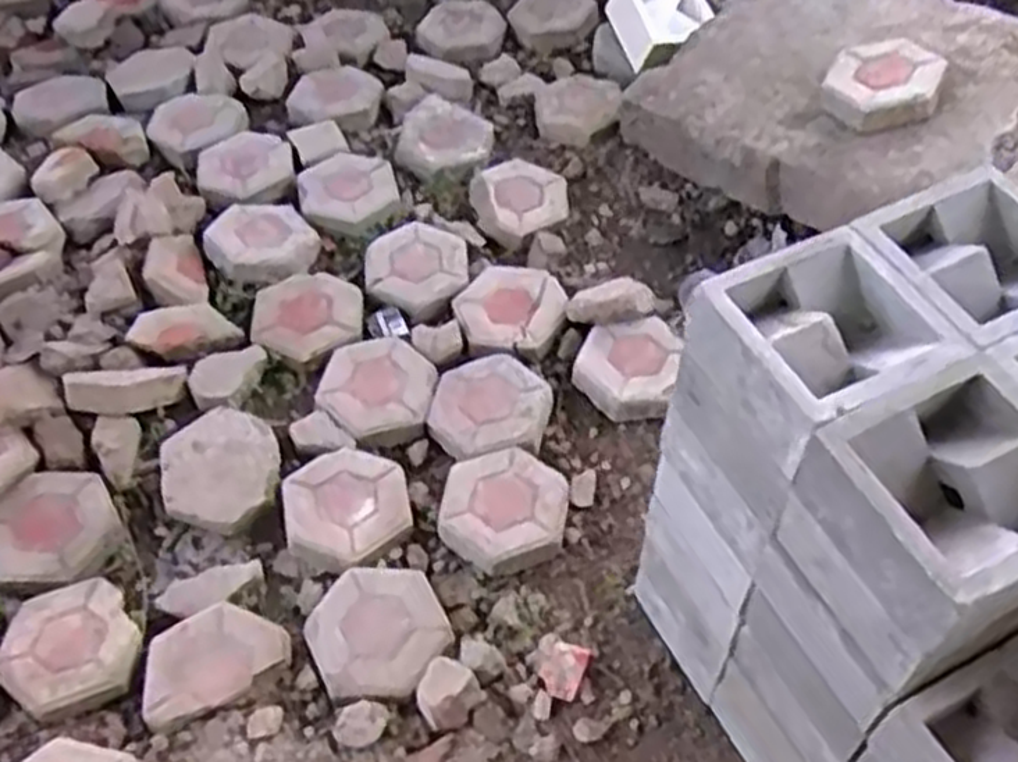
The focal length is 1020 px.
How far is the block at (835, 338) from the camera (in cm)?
105.7
